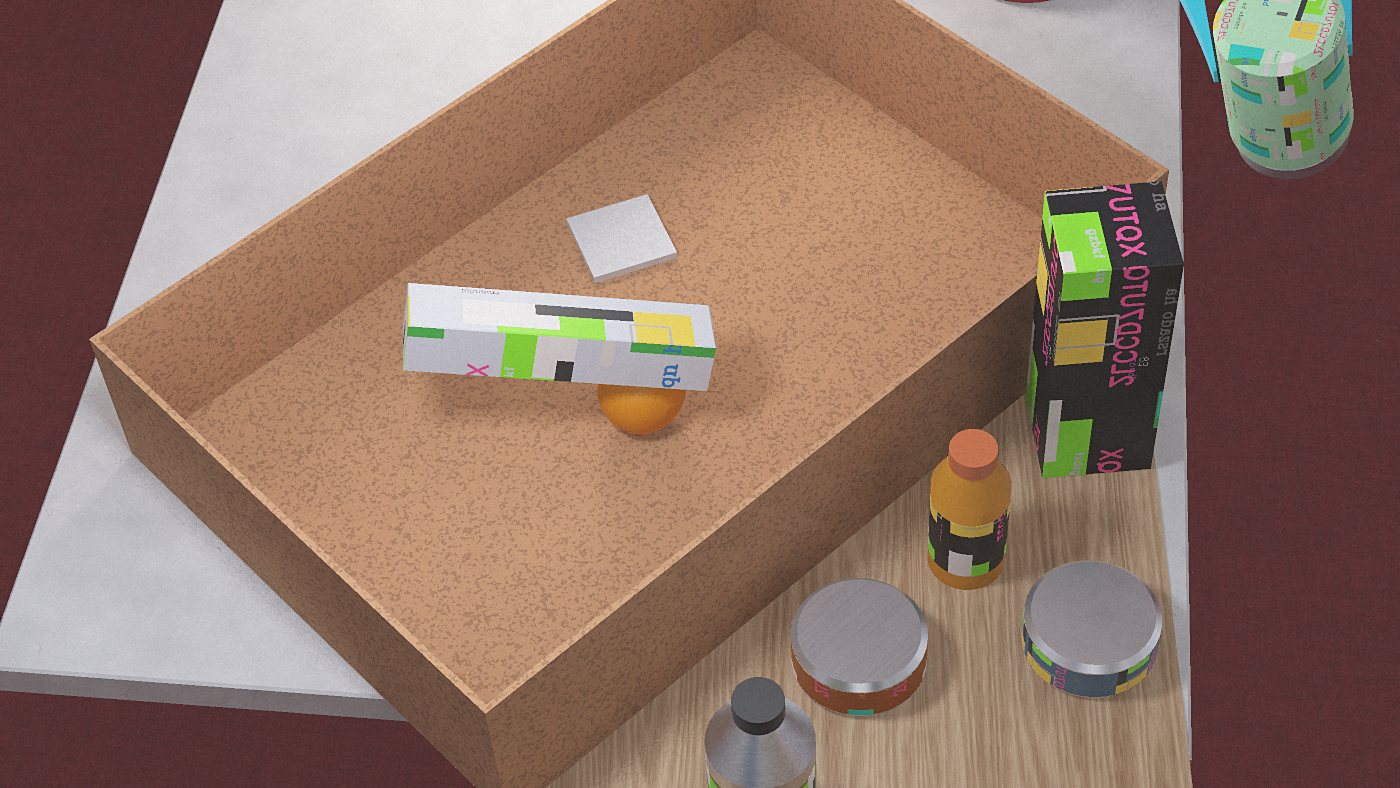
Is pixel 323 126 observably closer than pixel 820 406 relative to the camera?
No

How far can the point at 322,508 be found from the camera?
5.248ft

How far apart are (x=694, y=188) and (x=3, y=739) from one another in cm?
92.5

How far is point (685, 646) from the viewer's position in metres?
1.486

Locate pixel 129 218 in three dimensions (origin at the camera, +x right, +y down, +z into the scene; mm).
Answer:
(-634, -195, 2656)

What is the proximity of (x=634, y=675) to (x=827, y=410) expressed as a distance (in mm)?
268

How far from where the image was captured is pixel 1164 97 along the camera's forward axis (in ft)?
5.959

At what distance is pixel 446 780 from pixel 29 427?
631 mm

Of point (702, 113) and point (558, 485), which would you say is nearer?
point (558, 485)

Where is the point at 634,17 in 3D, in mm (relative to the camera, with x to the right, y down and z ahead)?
(-48, -277, 1761)

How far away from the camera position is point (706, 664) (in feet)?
4.956

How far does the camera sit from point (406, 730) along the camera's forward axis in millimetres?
2218

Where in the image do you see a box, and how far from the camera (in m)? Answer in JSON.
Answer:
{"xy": [1102, 327], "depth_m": 1.475}

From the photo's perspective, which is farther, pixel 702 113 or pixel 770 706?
pixel 702 113

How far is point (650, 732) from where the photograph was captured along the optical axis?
148.1cm

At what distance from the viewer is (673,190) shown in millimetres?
1772

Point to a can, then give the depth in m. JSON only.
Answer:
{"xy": [1091, 628], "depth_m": 1.473}

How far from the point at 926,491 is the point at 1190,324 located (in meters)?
0.976

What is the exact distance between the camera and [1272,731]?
2174mm
